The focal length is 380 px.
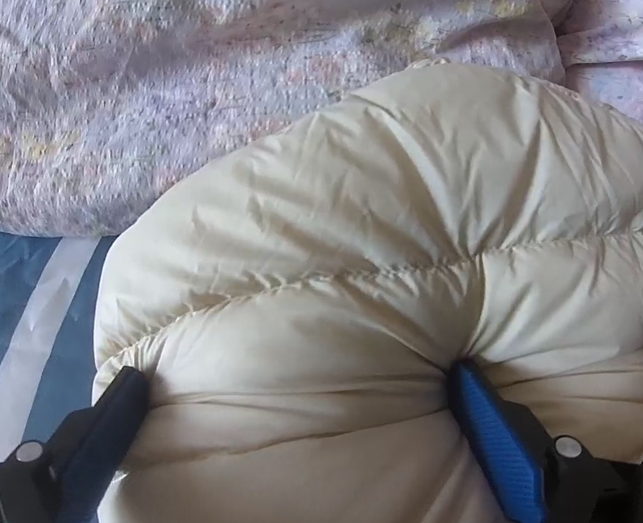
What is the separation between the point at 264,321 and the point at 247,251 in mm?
17

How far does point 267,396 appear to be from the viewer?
0.086 meters

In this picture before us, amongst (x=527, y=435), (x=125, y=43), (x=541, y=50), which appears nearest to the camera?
(x=527, y=435)

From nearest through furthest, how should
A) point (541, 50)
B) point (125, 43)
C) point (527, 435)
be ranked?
point (527, 435), point (125, 43), point (541, 50)

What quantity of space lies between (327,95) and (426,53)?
0.057 m

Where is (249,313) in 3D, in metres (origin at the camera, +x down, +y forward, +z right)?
(0.012, 0.088, -0.017)

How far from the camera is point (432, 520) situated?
7.3 cm

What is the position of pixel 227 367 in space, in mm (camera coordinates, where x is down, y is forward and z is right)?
(25, 86, -22)

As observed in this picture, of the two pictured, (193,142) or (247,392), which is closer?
(247,392)

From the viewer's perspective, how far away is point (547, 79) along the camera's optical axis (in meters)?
0.176

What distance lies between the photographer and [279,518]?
0.070 meters

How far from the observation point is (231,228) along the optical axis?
89 mm

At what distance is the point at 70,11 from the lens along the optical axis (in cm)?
12.6

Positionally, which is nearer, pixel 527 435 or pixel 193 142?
pixel 527 435

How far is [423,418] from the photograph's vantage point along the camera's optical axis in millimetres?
99

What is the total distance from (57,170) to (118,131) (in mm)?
39

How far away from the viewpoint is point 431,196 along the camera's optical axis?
0.306ft

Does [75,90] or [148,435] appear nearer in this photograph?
[148,435]

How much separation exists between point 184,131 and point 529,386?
170 millimetres

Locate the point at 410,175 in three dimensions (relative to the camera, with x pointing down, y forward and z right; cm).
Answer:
(-2.1, 9.2, 2.2)

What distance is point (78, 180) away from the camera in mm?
159

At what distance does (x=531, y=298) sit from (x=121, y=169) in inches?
6.86

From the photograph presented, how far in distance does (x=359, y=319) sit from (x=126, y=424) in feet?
0.215
